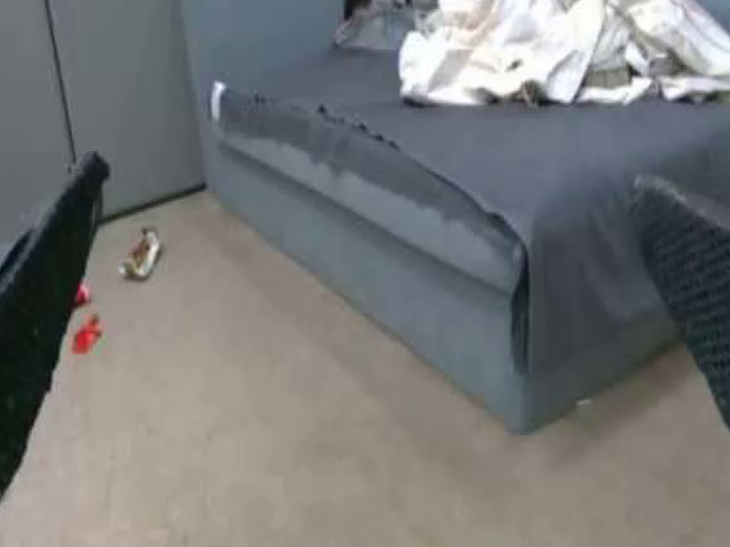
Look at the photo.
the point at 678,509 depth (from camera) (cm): 76.2
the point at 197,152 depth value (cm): 187.7
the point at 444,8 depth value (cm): 130.3
